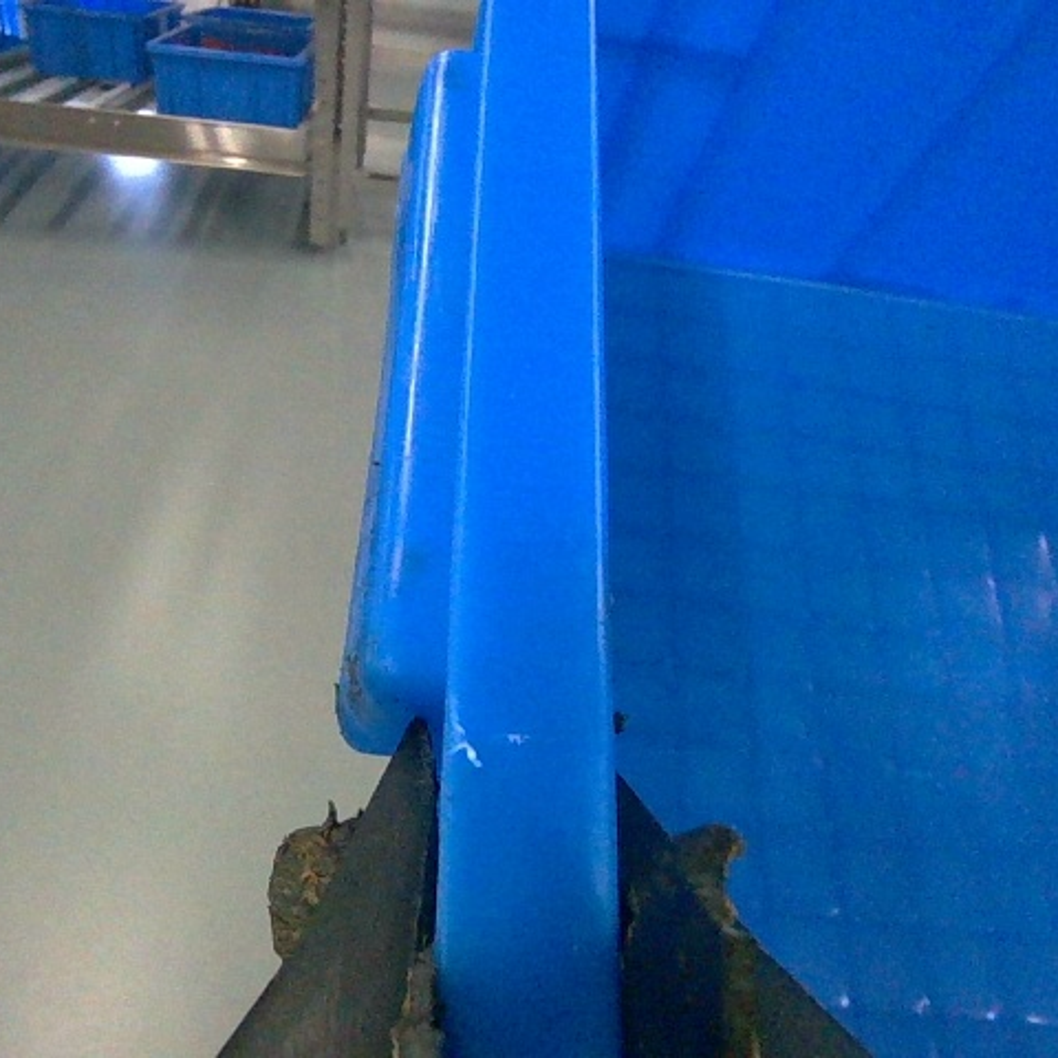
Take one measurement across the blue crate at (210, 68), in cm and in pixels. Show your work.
Actual span ≈ 32.4 cm
Opposite edges: (153, 63), (311, 78)
Span in the image = √((311 − 153)² + (78 − 63)²) = 159 px
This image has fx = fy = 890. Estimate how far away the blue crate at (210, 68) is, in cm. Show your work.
Depth = focal length × actual span / span in the image = 890 × 32.4 / 159 = 181.4 cm
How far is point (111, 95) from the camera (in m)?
2.145
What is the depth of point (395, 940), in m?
0.065
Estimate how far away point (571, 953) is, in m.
0.071
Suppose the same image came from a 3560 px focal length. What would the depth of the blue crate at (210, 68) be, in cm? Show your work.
Depth = focal length × actual span / span in the image = 3560 × 32.4 / 159 = 725.4 cm
